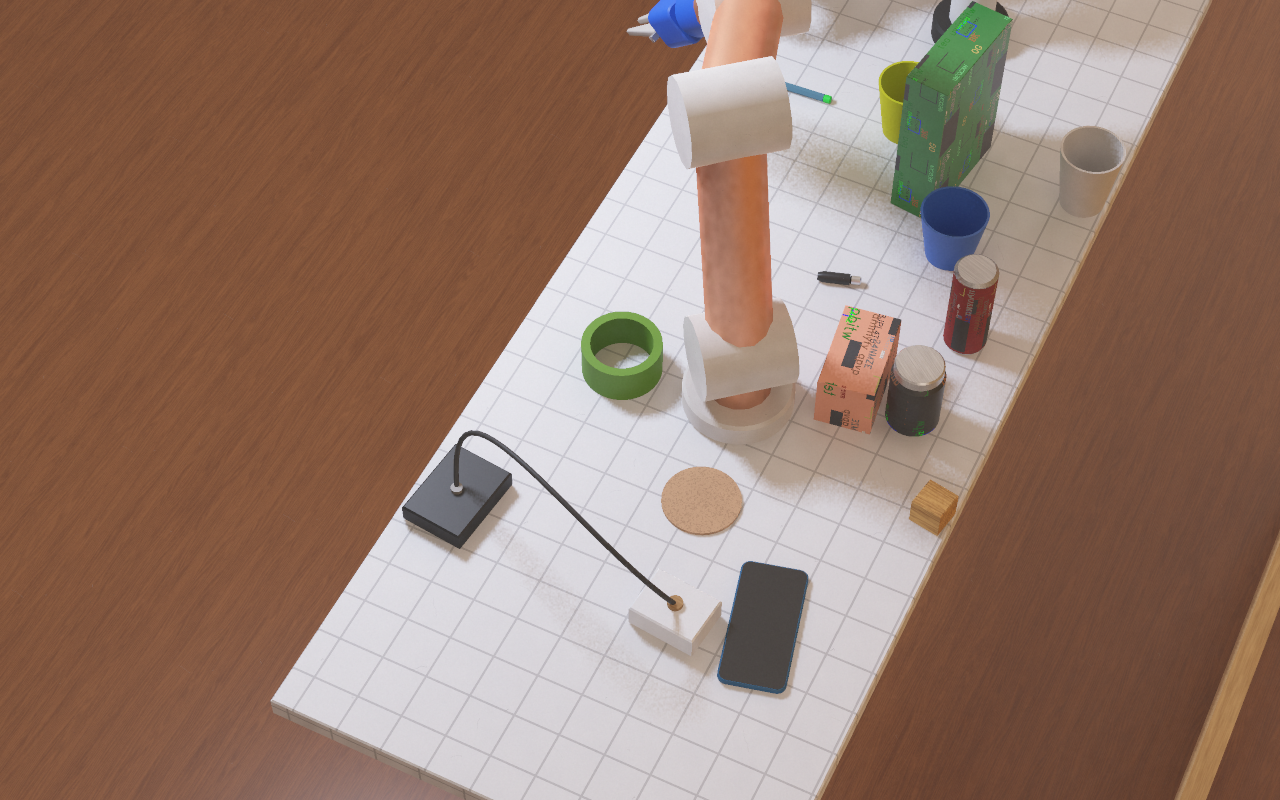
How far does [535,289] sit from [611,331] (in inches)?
51.43

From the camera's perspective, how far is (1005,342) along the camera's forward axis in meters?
2.834

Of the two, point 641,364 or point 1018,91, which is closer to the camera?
point 641,364

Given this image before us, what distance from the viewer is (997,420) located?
2764mm

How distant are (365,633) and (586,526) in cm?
29.3

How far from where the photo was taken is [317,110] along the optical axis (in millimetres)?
4366

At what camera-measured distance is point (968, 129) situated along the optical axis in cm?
290.3

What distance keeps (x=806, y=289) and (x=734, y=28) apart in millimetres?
440

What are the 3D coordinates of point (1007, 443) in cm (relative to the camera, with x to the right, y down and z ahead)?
(61.8, 7.3, 390.4)

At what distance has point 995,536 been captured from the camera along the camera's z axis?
3793mm

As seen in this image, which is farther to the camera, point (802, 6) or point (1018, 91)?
point (1018, 91)

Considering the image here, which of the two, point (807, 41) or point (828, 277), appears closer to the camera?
point (828, 277)

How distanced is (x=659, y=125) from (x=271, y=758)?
1195 millimetres

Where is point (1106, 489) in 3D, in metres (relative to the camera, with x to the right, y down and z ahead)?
(0.773, 0.148, 3.848)

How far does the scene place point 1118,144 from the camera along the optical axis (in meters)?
2.906

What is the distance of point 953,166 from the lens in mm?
2924

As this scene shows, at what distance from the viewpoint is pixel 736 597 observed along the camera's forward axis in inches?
102.66
